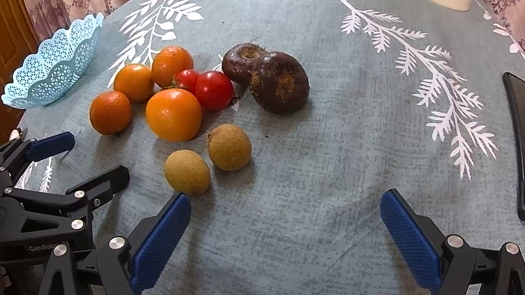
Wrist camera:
Operator: which one's actually smaller, the small brownish-green fruit near (x=228, y=141) or the dark round fruit near (x=279, y=87)?
Robot: the small brownish-green fruit
Operator: To get to the dark round fruit near (x=279, y=87), must the small orange near (x=173, y=112) move right or left in the picture?
Robot: right
Operator: The small brownish-green fruit near (x=228, y=141) remains still. In the picture, must the dark round fruit near (x=279, y=87) travel down or up to get to it?
Robot: down
